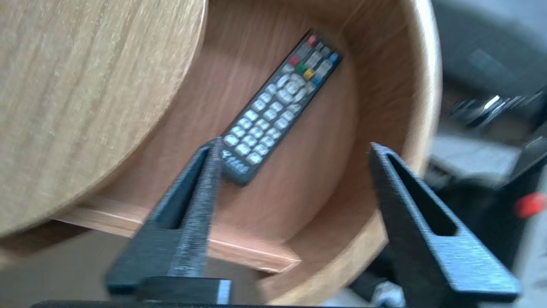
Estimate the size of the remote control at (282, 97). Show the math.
Real span ≈ 17.7 cm
Edges: (223, 174), (325, 42)
Apparent span = √((325 − 223)² + (174 − 42)²) = 167 px
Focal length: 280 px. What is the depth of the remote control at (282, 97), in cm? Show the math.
Depth = focal length × real span ÷ apparent span = 280 × 17.7 ÷ 167 = 29.7 cm
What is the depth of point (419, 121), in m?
0.217
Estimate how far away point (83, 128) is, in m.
0.177
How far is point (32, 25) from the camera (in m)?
0.174
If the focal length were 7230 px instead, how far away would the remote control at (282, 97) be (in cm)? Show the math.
Depth = focal length × real span ÷ apparent span = 7230 × 17.7 ÷ 167 = 766.3 cm
